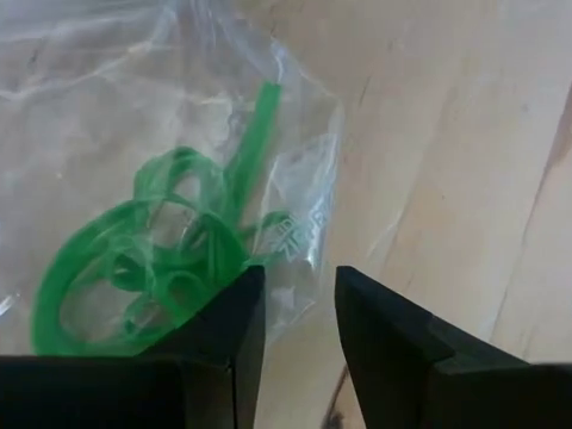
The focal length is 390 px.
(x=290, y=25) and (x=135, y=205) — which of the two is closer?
(x=135, y=205)

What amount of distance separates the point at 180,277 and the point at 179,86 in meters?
0.062

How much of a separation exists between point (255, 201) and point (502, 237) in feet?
0.288

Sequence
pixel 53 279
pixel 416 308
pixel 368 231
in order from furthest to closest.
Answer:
pixel 368 231 → pixel 53 279 → pixel 416 308

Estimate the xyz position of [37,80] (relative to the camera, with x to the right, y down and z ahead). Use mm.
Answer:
(-79, -43, 116)

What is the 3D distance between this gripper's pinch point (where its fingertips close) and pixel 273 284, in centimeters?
1.3

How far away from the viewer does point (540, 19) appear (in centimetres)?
15.9

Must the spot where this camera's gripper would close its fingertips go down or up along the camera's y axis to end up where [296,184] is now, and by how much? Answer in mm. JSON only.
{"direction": "up", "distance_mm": 30}

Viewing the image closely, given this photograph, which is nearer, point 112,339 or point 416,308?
point 416,308

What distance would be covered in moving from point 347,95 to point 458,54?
4.8cm

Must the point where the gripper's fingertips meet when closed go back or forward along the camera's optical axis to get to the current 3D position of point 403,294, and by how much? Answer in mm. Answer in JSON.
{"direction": "forward", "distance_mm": 20}

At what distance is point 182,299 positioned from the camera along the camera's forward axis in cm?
11.5

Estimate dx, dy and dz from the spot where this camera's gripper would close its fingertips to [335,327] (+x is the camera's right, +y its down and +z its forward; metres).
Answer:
(0.014, 0.016, 0.014)

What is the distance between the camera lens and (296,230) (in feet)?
0.411

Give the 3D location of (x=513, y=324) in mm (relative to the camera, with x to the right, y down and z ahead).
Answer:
(77, 38, 136)

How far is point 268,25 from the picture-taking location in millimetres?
135

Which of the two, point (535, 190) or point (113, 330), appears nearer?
point (113, 330)

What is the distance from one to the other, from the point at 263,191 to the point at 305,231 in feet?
0.062

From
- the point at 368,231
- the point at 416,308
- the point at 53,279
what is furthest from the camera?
the point at 368,231

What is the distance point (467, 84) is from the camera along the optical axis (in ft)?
0.485

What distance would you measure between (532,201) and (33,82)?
0.573 ft

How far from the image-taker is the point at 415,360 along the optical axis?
60 millimetres

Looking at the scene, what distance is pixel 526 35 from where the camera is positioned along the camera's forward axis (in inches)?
6.16

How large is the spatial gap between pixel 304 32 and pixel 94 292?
112 millimetres

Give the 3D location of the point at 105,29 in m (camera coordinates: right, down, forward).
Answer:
(-0.060, -0.062, 0.123)

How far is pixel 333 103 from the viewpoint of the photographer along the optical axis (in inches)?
5.35

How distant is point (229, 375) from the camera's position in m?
0.061
